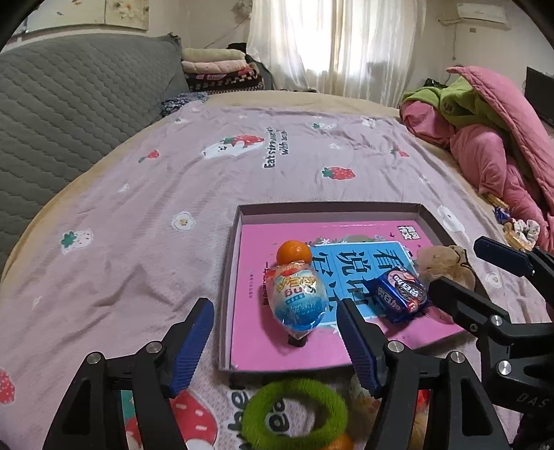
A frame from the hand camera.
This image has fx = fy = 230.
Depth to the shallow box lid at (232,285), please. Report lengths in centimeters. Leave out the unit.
23.0
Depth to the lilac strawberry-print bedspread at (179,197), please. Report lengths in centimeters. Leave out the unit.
36.5
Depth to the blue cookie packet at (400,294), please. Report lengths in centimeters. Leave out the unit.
19.2
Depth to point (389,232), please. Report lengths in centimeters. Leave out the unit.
31.4
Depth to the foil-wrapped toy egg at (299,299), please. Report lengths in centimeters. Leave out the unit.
17.7
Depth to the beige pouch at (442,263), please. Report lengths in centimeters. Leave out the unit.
20.7
